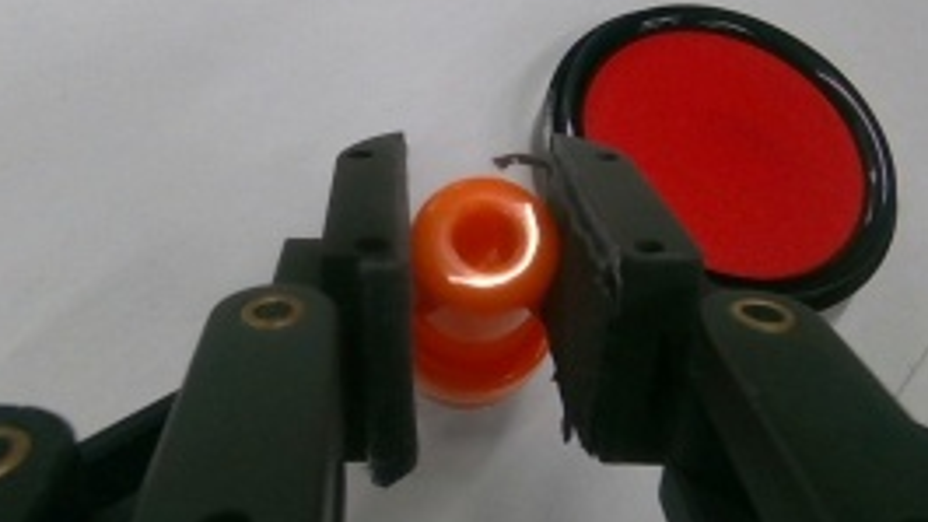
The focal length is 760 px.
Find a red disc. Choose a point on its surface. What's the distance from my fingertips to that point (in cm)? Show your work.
Where the fingertips would meet: at (457, 240), depth ≈ 10.8 cm
Red disc: at (730, 131), depth ≈ 14.1 cm
Forward = object depth − fingertip depth = 14.1 − 10.8 = 3.3 cm
Right of the fingertips ≈ 5.2 cm
Down from the fingertips ≈ -2.2 cm
Distance = √(forward² + right² + down²) = √(3.3² + 5.2² + (-2.2)²) = 6.5 cm
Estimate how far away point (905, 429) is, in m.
0.061
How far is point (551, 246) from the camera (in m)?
0.101
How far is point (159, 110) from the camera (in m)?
0.140
